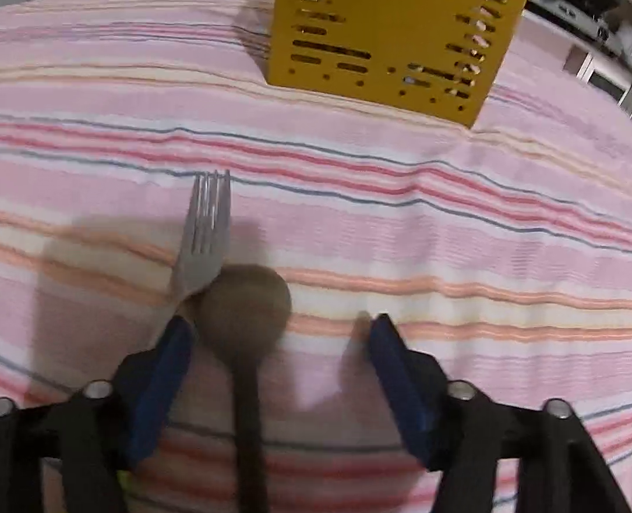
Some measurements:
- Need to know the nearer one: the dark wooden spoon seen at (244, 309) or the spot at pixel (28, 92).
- The dark wooden spoon seen at (244, 309)
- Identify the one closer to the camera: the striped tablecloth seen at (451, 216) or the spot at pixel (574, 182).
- The striped tablecloth seen at (451, 216)
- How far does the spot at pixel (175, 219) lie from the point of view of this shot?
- 14.7 centimetres
